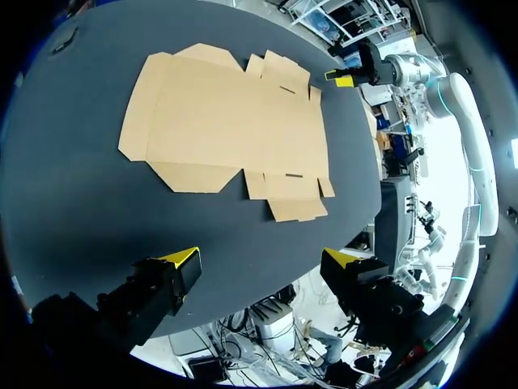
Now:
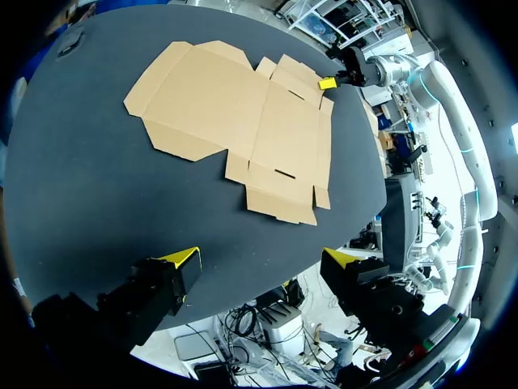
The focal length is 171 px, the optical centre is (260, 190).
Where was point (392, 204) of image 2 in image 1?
[386, 207]
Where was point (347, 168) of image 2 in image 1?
[345, 176]
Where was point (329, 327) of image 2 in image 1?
[319, 323]
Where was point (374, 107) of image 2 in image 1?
[373, 107]
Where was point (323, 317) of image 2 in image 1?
[313, 313]
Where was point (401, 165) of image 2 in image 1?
[397, 166]
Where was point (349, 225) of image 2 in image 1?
[343, 233]
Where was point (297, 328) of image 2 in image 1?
[288, 325]
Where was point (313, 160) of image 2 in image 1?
[312, 170]
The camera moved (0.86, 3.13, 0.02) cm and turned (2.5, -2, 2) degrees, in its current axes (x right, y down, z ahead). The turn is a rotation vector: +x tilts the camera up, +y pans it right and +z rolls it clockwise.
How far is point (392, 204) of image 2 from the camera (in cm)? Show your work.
Same point in image 1: (386, 207)
Lens distortion: too large to triangulate
Depth ~ 95.1 cm
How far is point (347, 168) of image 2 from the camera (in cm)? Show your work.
Same point in image 1: (345, 176)
Lens distortion: too large to triangulate
Depth ~ 42.1 cm
